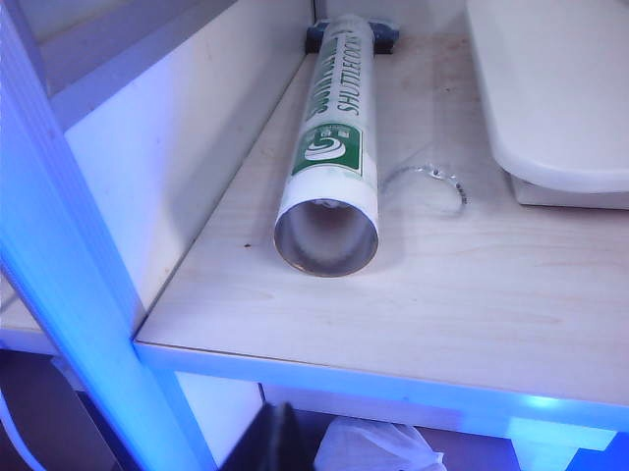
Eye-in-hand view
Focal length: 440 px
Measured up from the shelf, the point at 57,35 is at 168 millimetres.
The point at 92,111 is 129 millimetres above the shelf.
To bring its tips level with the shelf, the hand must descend 135 millimetres.
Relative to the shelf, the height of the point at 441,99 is 0 millimetres.
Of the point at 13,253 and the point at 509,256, the point at 13,253 is higher.
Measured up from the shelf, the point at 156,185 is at 64 millimetres.
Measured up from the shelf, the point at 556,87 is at 64 millimetres.
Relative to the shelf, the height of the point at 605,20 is 65 millimetres.
